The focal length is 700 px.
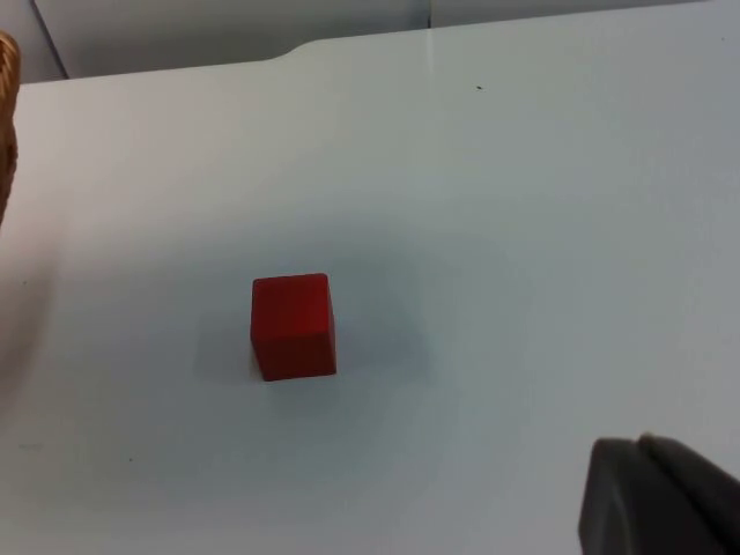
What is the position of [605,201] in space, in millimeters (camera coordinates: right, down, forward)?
(186, -76, 558)

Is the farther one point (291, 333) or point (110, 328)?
point (110, 328)

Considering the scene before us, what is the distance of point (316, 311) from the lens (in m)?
0.439

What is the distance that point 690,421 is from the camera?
0.428 meters

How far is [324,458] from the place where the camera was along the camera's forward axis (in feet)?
1.407

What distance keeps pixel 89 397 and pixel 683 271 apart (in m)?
0.419

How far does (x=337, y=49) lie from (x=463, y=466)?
485 mm

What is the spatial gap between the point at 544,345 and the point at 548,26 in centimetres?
41.4

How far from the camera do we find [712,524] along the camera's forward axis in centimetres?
9.4

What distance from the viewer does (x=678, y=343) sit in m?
0.465

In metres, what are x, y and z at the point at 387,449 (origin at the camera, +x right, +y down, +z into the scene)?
(0.012, 0.093, 0.430)

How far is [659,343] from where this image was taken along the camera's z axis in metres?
0.466

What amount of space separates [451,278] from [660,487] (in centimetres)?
42.0

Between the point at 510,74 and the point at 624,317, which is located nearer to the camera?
the point at 624,317

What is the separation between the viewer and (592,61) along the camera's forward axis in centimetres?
68.7

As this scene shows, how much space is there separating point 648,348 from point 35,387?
16.03 inches

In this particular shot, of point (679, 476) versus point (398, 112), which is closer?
point (679, 476)

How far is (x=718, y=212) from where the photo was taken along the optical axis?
21.33 inches

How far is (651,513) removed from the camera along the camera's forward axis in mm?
94

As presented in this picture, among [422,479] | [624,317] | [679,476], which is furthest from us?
[624,317]

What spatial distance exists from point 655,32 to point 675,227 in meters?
0.282

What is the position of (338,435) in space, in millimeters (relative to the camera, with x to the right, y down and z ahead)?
(-19, 86, 438)

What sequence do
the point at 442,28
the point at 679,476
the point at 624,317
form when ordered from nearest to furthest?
the point at 679,476
the point at 624,317
the point at 442,28
